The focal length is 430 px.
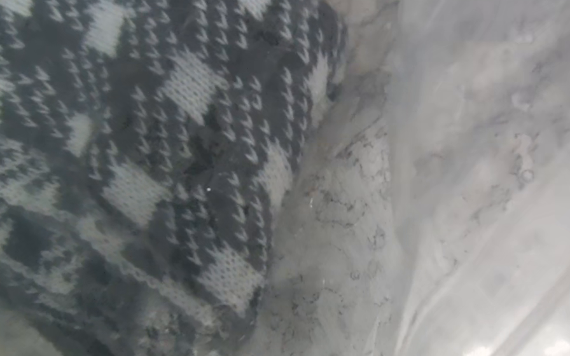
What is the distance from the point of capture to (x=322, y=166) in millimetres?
188

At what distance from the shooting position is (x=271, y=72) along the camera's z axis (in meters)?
0.150

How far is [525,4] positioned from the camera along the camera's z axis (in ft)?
0.550

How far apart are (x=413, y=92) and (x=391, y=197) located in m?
0.042

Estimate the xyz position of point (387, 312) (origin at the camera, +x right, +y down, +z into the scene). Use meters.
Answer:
(0.045, 0.055, 0.174)

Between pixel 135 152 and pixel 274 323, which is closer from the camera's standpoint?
pixel 135 152

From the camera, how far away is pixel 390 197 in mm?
179

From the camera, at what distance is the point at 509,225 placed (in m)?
0.162

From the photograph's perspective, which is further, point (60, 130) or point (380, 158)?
point (380, 158)

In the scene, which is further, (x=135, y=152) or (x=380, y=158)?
(x=380, y=158)

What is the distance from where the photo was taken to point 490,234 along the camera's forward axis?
164 millimetres

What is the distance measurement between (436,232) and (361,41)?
0.082 meters

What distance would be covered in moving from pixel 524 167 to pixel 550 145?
0.49 inches

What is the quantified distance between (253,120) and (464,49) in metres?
0.093

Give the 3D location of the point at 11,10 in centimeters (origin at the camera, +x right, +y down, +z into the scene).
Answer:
(-8.8, -5.0, 16.7)

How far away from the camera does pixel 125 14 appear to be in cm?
15.5

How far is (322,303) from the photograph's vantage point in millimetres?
183

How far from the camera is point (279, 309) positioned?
0.189m

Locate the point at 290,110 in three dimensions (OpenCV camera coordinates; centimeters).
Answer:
(0.3, -2.1, 15.6)

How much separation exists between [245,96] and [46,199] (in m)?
0.076

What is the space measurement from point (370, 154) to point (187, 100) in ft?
0.250
